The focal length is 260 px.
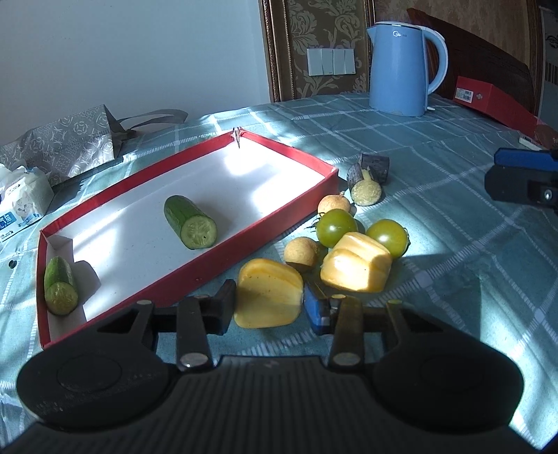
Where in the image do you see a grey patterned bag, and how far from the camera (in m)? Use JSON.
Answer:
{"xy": [66, 143], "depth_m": 0.384}

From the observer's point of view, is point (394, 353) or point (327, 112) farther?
point (327, 112)

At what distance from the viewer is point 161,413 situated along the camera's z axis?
0.040m

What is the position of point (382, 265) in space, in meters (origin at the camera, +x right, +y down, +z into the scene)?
(0.079, 0.031, 0.171)

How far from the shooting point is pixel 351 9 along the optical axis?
0.603 metres

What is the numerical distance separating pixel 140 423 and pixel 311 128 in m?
0.486

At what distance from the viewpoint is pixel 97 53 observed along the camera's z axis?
0.508m

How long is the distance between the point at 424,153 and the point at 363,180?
0.199m

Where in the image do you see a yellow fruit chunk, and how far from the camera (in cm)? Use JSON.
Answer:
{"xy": [268, 297], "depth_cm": 13.8}

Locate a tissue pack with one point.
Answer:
[21, 203]

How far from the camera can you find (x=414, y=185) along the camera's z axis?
28.8 centimetres

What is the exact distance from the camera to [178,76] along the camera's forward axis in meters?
0.647

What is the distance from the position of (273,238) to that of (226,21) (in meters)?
0.711

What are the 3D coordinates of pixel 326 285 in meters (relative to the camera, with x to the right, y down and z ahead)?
(0.041, 0.047, 0.184)

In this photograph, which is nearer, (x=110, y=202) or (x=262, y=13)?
(x=110, y=202)

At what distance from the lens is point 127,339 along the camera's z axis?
64 millimetres

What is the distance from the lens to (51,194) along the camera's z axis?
0.370 m

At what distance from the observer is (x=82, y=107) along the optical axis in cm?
57.7

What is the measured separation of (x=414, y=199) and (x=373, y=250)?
0.436 feet

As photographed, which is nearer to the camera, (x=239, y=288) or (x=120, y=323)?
(x=120, y=323)

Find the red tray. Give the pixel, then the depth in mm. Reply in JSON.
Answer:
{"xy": [300, 206], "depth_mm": 234}

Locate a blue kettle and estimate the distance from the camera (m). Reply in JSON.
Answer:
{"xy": [401, 66], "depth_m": 0.462}
